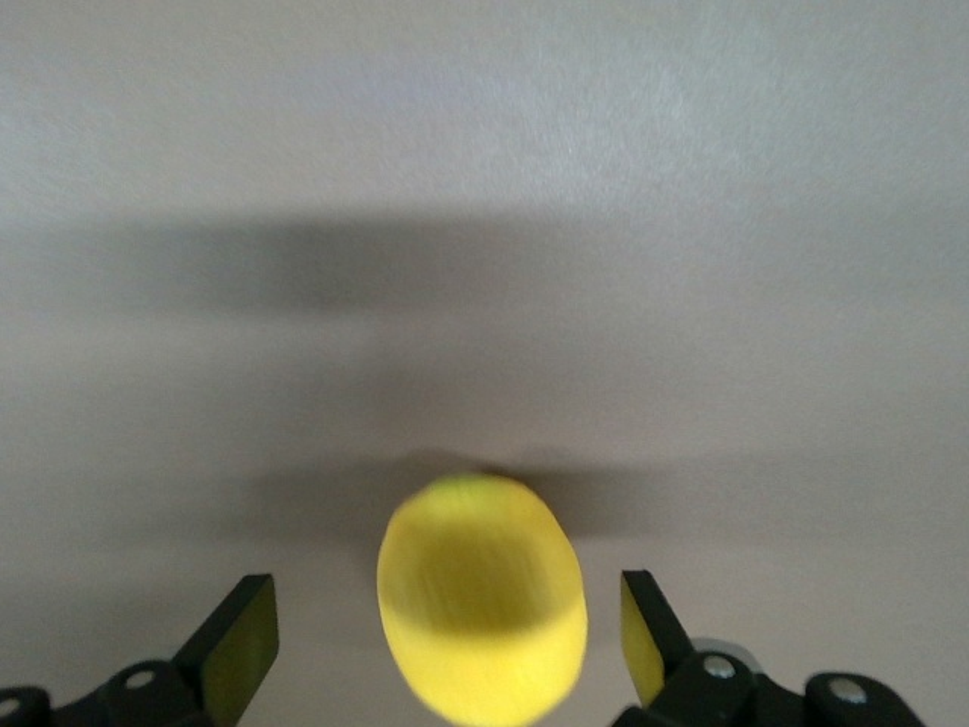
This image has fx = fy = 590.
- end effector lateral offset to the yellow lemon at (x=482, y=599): Right 1 cm
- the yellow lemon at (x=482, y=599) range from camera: 15 cm
